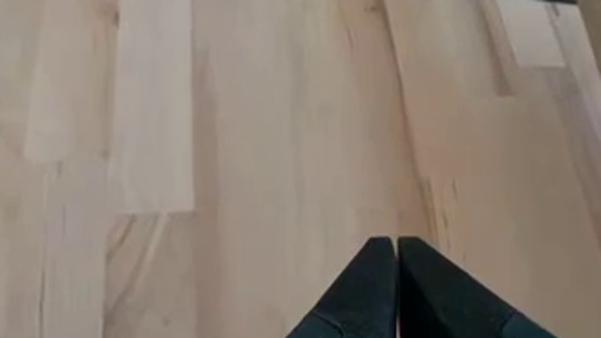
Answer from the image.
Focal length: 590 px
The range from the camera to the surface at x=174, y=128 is 0.36 m.
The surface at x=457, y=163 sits 0.38 m from the camera.
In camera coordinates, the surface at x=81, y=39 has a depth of 0.38 m.
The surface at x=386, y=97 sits 0.39 m from the camera.
